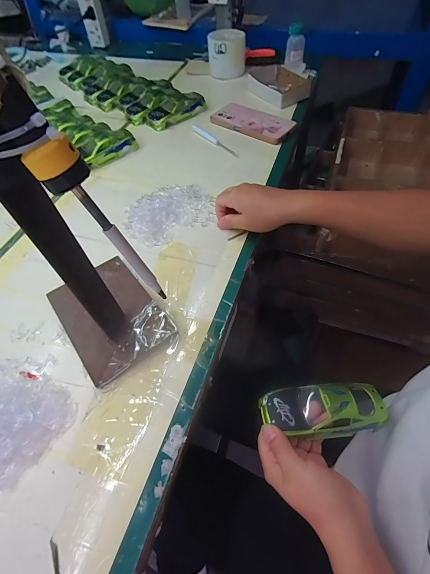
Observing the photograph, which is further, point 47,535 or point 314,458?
point 314,458

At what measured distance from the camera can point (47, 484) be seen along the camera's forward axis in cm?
24.9

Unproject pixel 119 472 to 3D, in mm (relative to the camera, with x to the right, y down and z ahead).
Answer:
(-84, 167, 253)

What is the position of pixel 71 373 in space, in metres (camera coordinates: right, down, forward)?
(-0.152, 0.095, 0.314)

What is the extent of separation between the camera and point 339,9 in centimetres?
90.9

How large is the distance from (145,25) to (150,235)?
757 mm

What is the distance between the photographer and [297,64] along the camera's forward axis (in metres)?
0.722

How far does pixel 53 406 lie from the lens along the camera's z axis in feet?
0.941

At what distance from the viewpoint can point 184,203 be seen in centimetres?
47.1

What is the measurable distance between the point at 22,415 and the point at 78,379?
0.055 meters

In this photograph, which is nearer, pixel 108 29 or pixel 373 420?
pixel 373 420

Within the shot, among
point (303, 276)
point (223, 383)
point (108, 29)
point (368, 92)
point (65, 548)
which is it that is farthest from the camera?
point (368, 92)

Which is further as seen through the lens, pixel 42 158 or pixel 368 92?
pixel 368 92

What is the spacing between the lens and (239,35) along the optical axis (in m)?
0.696

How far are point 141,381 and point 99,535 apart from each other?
0.421ft

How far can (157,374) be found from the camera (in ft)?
1.005

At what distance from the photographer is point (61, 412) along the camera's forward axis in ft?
0.933

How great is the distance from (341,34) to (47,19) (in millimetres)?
813

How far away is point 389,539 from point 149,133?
2.282 feet

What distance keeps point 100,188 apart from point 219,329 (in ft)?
1.077

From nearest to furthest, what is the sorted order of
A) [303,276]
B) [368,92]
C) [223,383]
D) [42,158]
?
1. [42,158]
2. [223,383]
3. [303,276]
4. [368,92]

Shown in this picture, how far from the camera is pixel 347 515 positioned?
0.727 ft

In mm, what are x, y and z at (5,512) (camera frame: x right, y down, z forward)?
(-175, 191, 238)
